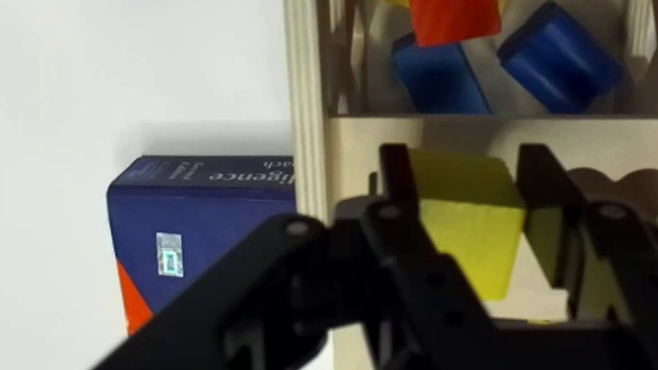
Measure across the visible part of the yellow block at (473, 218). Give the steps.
Physical size ~ 4.0 cm
Opposite edges: (462, 153), (488, 302)
Size in pixels = sqrt((488 - 462)**2 + (302 - 153)**2) = 151 px
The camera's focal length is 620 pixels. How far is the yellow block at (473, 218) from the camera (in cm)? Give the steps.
Depth = focal length * physical size / size in pixels = 620 * 4.0 / 151 = 16.4 cm
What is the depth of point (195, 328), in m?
0.09
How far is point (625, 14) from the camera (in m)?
0.29
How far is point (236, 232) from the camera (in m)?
0.32
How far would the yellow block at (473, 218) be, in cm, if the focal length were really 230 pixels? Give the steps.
Depth = focal length * physical size / size in pixels = 230 * 4.0 / 151 = 6.1 cm
